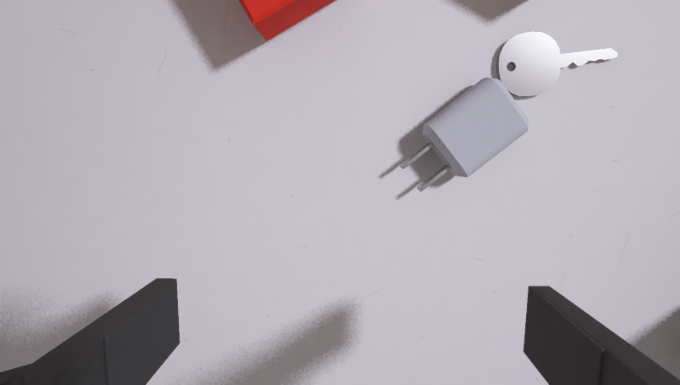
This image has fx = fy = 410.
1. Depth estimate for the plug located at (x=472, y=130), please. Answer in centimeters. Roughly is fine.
17 cm from the camera.
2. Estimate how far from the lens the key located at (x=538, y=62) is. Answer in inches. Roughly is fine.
Around 7 in.
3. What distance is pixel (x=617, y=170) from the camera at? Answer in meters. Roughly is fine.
About 0.19 m.
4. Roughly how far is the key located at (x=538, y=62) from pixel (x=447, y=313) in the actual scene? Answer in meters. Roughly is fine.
Roughly 0.12 m.
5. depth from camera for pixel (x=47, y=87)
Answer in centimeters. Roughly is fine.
Roughly 19 cm.
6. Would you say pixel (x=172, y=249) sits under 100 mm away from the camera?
no
